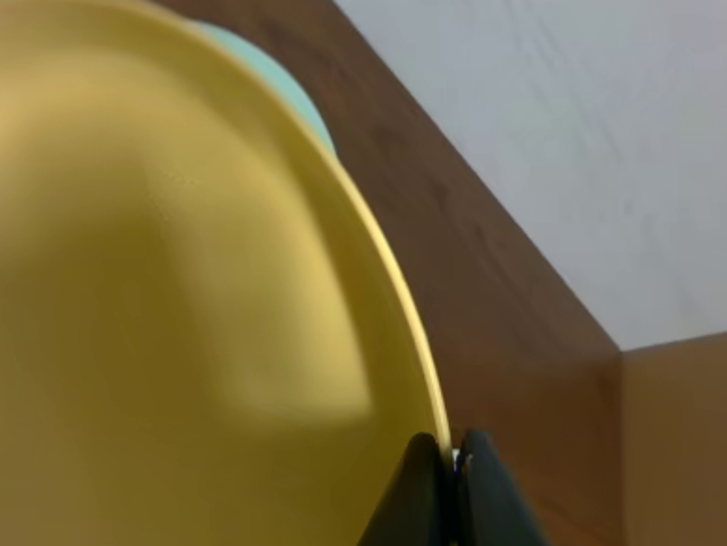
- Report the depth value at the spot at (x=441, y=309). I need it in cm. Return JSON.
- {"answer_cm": 59.2}
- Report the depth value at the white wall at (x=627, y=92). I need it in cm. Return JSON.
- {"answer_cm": 59.6}
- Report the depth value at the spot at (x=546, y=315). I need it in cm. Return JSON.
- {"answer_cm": 76.9}
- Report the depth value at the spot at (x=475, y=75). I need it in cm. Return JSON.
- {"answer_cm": 62.4}
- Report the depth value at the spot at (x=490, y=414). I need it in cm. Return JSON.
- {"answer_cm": 60.4}
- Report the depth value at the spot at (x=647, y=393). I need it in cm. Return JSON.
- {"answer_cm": 87.0}
